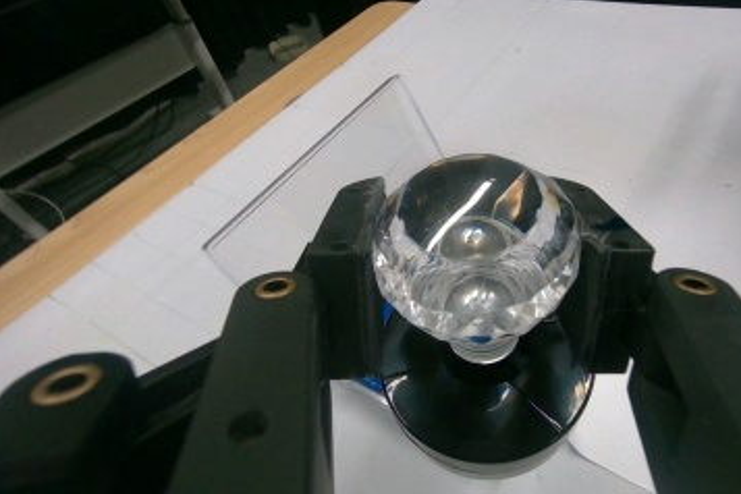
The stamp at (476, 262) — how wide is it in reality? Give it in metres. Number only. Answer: 0.044
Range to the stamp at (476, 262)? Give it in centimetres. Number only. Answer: 8.8
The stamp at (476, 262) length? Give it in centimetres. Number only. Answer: 6.9
